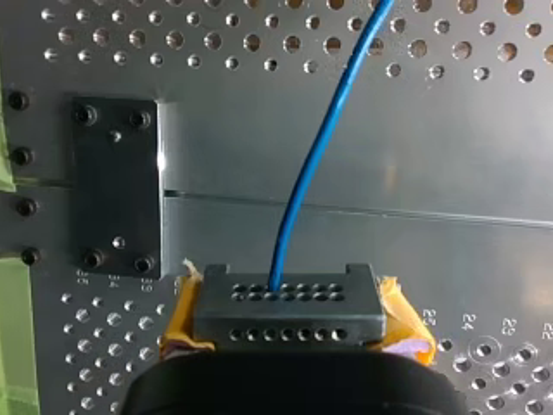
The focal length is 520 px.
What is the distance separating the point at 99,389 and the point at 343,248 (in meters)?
0.18

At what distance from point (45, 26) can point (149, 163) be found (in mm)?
89

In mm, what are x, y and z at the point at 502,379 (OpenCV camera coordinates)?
(120, 92, 276)

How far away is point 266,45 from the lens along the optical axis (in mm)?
260

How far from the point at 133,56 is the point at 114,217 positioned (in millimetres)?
87

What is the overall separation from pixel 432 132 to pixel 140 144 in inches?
5.93

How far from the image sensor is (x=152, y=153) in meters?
0.28

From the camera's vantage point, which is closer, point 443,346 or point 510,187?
point 510,187

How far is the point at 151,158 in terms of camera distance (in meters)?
0.28

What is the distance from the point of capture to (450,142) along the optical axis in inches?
10.01

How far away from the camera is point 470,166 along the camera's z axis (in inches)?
10.03

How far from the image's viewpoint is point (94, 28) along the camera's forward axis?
0.900 feet

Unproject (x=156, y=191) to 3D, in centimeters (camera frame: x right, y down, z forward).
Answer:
(-6.5, -0.9, 28.4)

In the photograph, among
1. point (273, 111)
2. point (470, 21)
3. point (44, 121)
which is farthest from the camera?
point (44, 121)

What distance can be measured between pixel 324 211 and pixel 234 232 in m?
0.05

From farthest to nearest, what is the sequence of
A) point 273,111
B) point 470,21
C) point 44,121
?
point 44,121 > point 273,111 > point 470,21

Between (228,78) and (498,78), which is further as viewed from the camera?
(228,78)

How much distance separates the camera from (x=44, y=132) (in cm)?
29.3

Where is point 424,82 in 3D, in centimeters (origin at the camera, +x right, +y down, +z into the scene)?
(7.0, -6.0, 25.0)

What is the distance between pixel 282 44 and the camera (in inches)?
10.17

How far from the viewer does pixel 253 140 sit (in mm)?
272

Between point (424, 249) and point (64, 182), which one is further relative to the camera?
point (64, 182)

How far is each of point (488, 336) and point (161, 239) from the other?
18.3 centimetres
